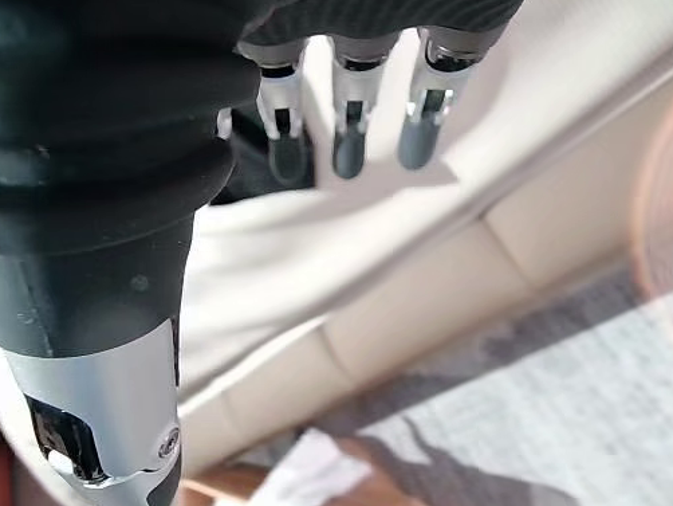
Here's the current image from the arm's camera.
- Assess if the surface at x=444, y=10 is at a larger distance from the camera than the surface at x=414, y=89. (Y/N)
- N
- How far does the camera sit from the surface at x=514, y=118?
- Approx. 29.6 cm
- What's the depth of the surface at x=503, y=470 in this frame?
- Approx. 56.7 cm
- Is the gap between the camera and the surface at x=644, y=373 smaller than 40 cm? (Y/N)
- N
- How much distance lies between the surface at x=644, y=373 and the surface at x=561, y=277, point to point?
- Approx. 23.8 cm
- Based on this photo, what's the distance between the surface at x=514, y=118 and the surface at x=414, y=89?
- Approx. 17.8 cm
